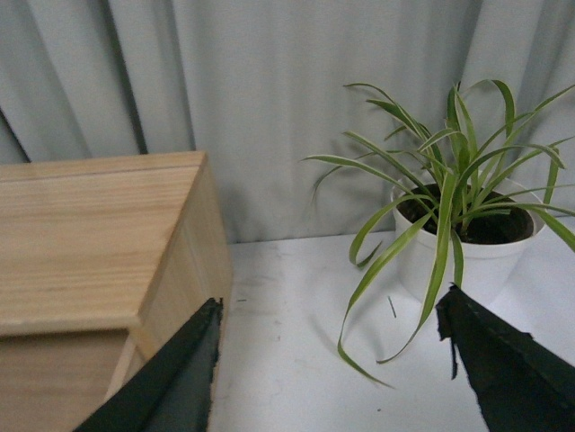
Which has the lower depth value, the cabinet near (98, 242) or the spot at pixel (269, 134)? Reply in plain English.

In the depth comparison of the cabinet near (98, 242) and the spot at pixel (269, 134), the closer one is the cabinet near (98, 242).

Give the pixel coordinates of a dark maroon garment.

No dark maroon garment in view, so I can't say.

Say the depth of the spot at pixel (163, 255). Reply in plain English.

From the look of it, the spot at pixel (163, 255) is 0.274 meters from the camera.

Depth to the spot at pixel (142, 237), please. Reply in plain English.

Seen from the camera, the spot at pixel (142, 237) lies at a depth of 0.294 meters.

